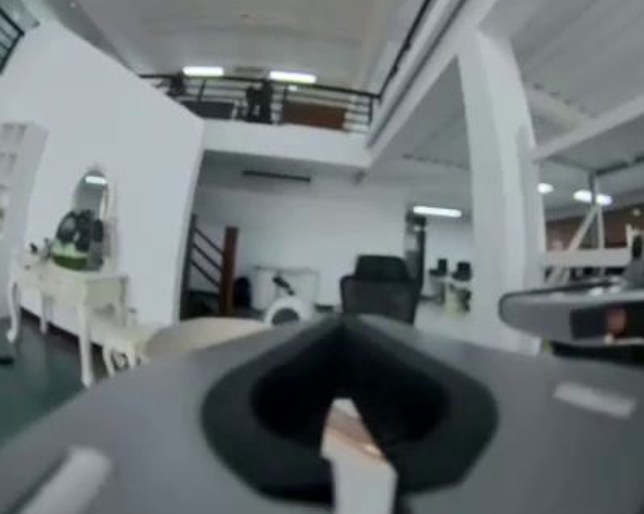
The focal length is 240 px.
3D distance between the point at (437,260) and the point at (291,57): 22.1 ft
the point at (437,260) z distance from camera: 19.9 ft
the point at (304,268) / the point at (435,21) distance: 12.7 ft
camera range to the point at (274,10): 11.8 ft
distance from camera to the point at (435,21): 3.3 ft
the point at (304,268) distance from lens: 14.2 ft
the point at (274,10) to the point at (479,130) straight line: 18.9 ft
